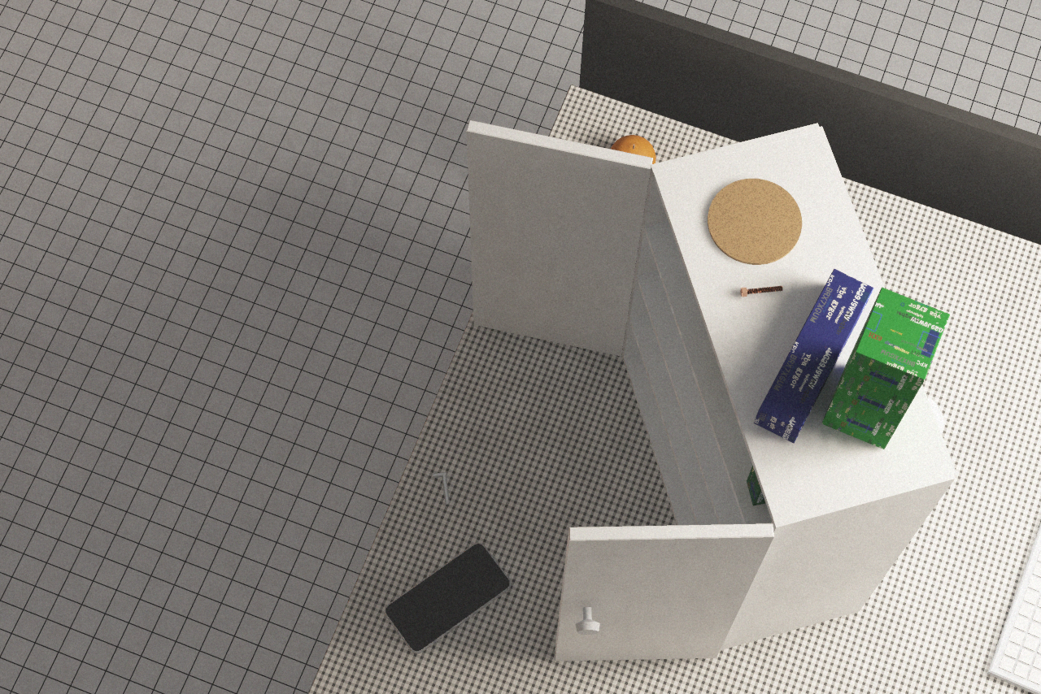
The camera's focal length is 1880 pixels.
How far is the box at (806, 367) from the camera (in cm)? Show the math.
Real span: about 18.5 cm
Edges: (773, 433), (853, 278)
Span in pixels = sqrt((853 - 773)^2 + (433 - 278)^2) = 174 px
Distance = focal length * real span / span in pixels = 1880 * 18.5 / 174 = 199.9 cm
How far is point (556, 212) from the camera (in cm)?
217.5
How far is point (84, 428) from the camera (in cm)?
315.0
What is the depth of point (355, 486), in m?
3.117
